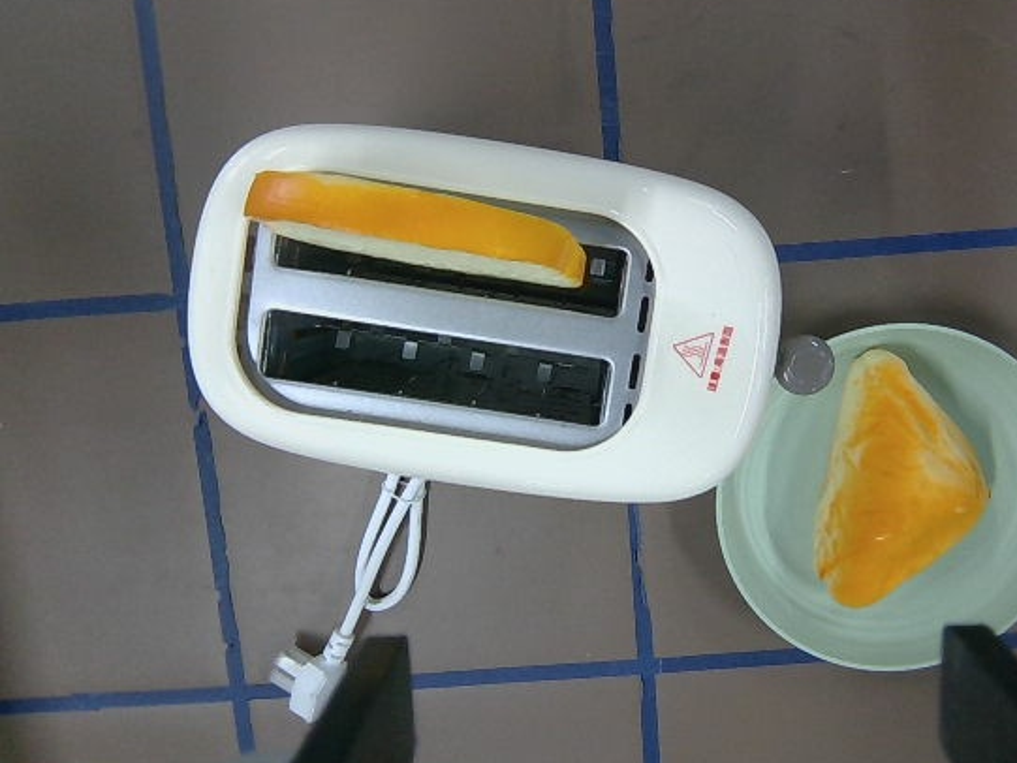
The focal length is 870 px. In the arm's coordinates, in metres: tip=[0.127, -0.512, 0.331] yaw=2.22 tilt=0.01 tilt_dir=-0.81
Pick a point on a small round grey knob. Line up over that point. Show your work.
Small round grey knob: at (805, 365)
Spot straight below the gripper: (643, 447)
Offset right in the picture ~ 0.066 m
Offset up in the picture ~ 0.027 m
Picture right, in the arm's axes = (cos(yaw), sin(yaw)) = (cos(2.22), sin(2.22)) = (-0.605, 0.797)
Picture up, in the arm's axes = (-sin(yaw), cos(yaw)) = (-0.797, -0.605)
Move = offset right * picture right + offset up * picture up = 0.066 * (-0.605, 0.797) + 0.027 * (-0.797, -0.605) = (-0.061, 0.036) m
Goal = tip + move = (0.127, -0.512) + (-0.061, 0.036) = (0.066, -0.476) m
Distance to move = sqrt((-0.061)**2 + 0.036**2) = 0.071 m
Lined up before the move (within 0.02 m)? 0.071 >= 0.02, so no
